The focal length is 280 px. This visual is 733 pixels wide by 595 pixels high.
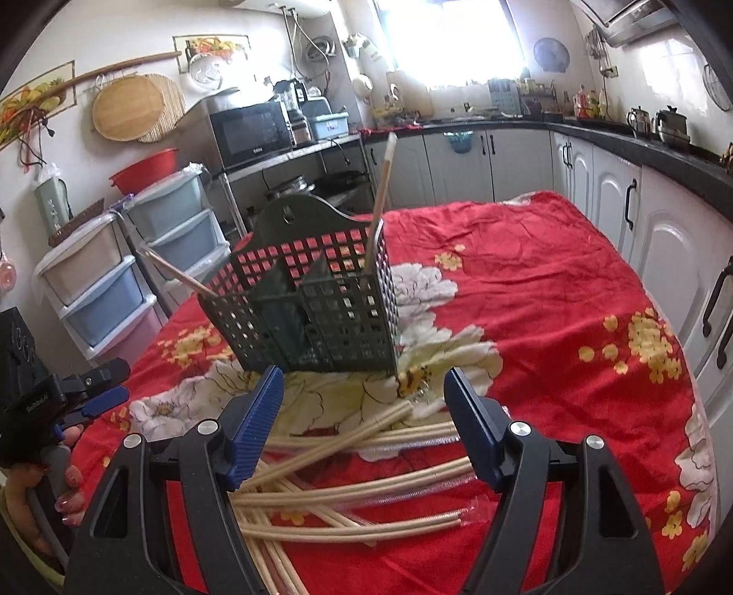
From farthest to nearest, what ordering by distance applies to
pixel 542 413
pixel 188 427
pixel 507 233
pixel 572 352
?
pixel 507 233, pixel 188 427, pixel 572 352, pixel 542 413

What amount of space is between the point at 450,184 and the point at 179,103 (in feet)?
5.61

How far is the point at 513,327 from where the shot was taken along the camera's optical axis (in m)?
0.25

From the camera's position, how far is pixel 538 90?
4.274 feet

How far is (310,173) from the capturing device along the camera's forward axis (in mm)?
1898

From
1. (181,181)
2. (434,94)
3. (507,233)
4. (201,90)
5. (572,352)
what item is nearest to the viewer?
(572,352)

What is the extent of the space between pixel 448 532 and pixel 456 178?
1.89 metres

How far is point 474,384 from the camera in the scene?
0.21 metres

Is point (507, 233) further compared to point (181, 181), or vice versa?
point (181, 181)

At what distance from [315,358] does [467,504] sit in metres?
0.18

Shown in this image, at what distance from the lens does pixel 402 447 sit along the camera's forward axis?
18.9 cm

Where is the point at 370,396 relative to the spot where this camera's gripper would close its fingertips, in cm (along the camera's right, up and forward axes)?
(0.5, -4.3, 9.9)

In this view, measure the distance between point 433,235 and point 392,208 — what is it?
1.66 metres

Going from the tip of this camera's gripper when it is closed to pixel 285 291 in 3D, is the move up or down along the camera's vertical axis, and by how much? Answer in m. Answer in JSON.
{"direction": "up", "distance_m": 0.047}

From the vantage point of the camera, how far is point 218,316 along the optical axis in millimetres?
250

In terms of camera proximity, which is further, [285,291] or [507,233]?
[507,233]

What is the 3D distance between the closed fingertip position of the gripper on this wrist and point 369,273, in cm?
8.8

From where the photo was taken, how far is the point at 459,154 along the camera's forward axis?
153.1 cm

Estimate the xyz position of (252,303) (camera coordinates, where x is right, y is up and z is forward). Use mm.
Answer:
(-96, -2, 231)

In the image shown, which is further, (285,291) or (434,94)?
(434,94)

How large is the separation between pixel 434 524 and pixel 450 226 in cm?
45.0

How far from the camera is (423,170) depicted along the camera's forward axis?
172.3cm

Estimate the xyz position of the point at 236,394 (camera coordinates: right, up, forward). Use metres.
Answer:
(-0.137, -0.100, 0.269)

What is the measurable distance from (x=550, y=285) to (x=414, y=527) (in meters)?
0.28

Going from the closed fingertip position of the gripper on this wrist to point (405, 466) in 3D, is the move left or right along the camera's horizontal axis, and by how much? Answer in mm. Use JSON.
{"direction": "right", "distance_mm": 29}

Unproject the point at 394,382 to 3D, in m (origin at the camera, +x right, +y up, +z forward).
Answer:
(0.026, -0.068, 0.229)

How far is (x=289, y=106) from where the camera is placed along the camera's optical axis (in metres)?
1.21
